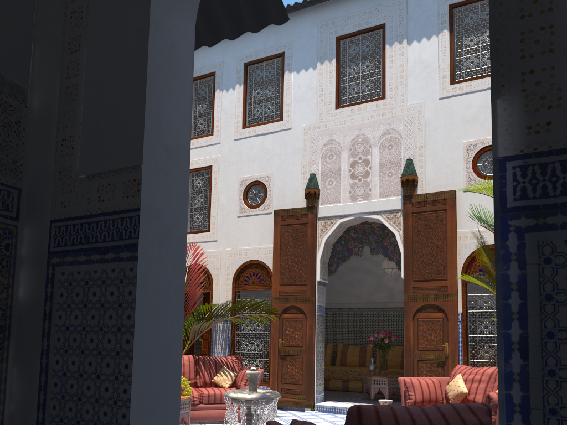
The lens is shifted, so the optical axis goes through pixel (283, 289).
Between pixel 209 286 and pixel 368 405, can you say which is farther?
pixel 209 286

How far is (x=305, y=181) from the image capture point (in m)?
6.21

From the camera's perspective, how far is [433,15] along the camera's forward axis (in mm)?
5655

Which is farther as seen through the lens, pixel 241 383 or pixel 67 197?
pixel 241 383

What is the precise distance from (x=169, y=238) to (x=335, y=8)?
6.37 m

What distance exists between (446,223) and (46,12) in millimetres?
4581

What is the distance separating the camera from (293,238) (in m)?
6.11

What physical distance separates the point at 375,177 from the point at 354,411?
15.3ft

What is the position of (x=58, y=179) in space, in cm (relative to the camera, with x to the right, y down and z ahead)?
(-61, -30, 132)

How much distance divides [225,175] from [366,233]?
219cm

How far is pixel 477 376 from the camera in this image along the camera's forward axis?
4.09m

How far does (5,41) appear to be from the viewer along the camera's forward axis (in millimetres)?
1363

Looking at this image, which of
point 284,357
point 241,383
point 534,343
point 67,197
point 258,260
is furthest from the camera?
point 258,260

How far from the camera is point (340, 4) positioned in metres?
6.24

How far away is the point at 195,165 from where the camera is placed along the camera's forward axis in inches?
278

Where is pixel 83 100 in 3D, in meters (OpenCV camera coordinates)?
(-0.53, -0.50, 1.30)

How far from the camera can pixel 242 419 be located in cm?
333

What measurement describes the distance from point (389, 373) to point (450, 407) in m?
5.58

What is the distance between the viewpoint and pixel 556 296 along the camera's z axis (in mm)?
749

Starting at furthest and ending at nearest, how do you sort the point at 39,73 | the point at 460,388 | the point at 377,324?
the point at 377,324 → the point at 460,388 → the point at 39,73

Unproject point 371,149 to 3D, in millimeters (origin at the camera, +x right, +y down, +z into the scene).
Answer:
(1057, -1679, 5840)

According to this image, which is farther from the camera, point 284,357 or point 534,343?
point 284,357

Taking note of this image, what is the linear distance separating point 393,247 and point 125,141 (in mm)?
4992
